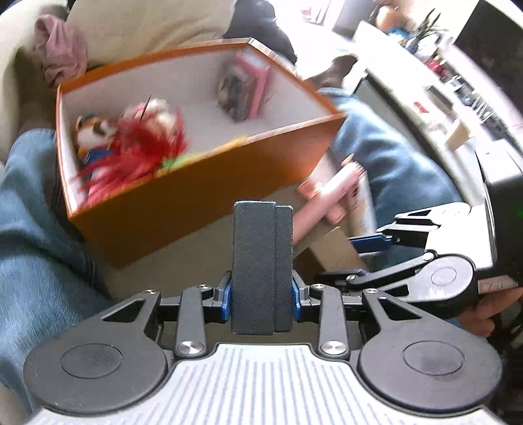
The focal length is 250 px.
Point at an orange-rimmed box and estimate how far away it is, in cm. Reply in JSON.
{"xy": [153, 213], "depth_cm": 19.7}
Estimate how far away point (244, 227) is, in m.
0.143
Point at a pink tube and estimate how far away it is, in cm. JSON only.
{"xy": [335, 189], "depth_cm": 31.9}
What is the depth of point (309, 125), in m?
0.229
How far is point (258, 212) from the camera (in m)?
0.145
